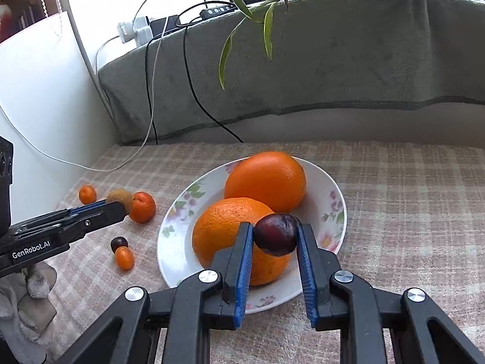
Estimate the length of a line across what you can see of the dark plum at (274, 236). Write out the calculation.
Physical size ≈ 2.1 cm
Endpoints: (273, 255), (277, 213)
Size in the image = √((277 − 273)² + (255 − 213)²) = 42 px
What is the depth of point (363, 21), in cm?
23.6
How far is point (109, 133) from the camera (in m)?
0.52
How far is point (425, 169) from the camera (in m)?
0.24
